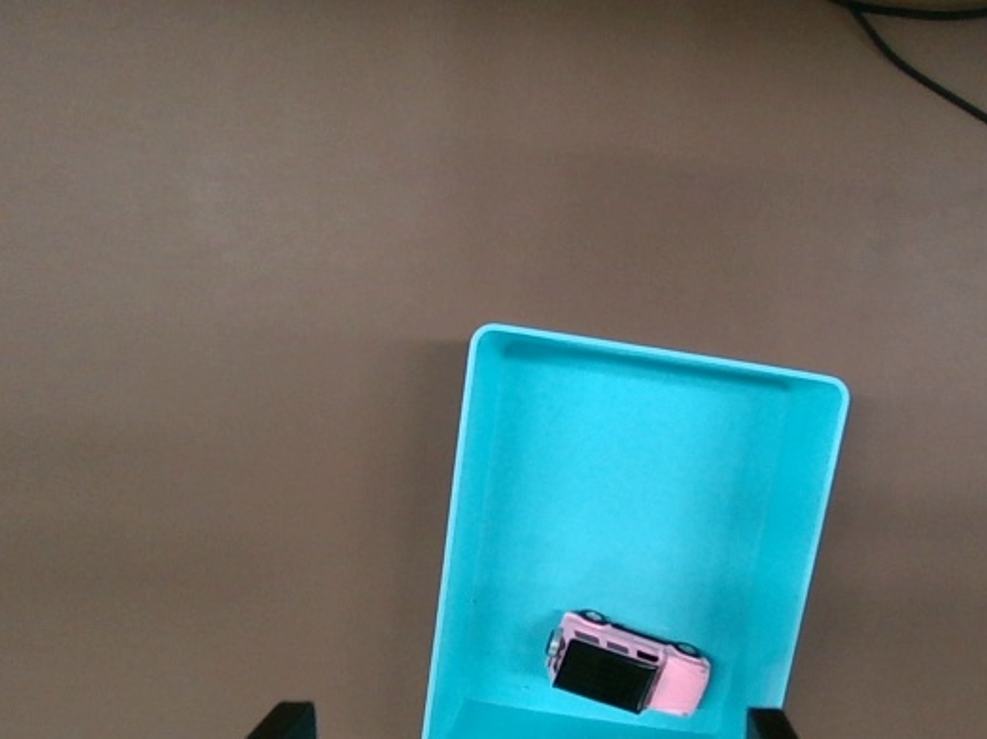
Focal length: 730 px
Q: What's the range from the camera to the turquoise bin? I need it in centimeters. Return JSON.
A: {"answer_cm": 56.3}
Q: how wide the pink jeep toy is? I need it in centimeters. Return JSON.
A: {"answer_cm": 5.6}
Q: How long is the pink jeep toy at its longest point? I need it in centimeters. Return JSON.
A: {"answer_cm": 12.4}
